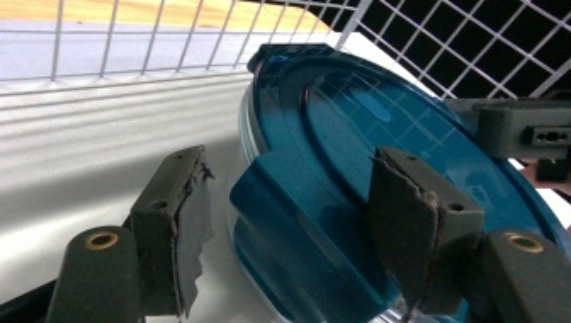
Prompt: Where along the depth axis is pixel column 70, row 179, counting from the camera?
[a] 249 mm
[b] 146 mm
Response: [b] 146 mm

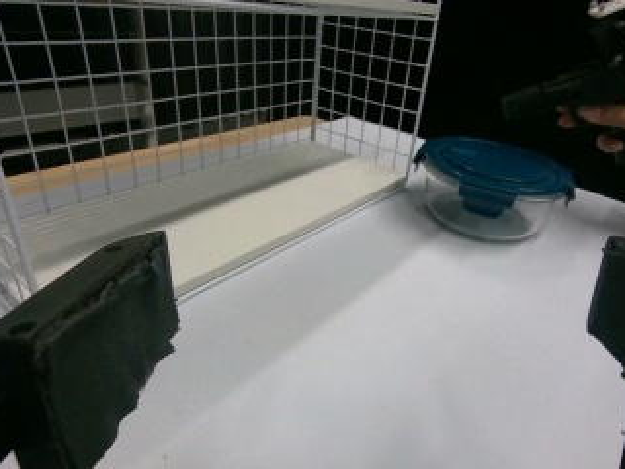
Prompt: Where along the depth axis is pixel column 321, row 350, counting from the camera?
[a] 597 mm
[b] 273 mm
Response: [b] 273 mm

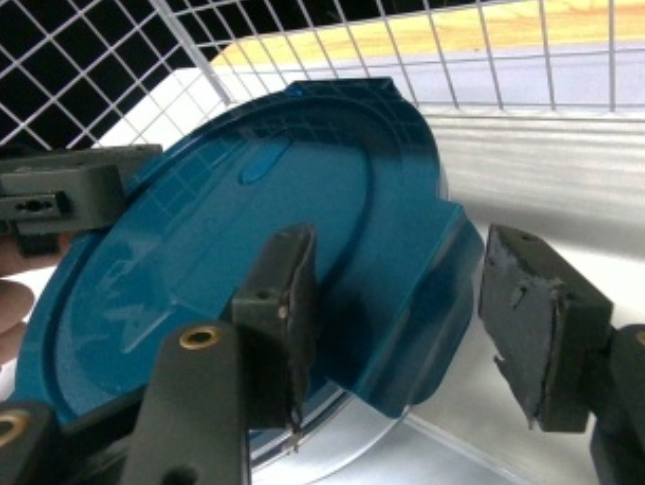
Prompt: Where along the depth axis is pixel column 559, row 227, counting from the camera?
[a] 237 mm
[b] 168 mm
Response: [b] 168 mm

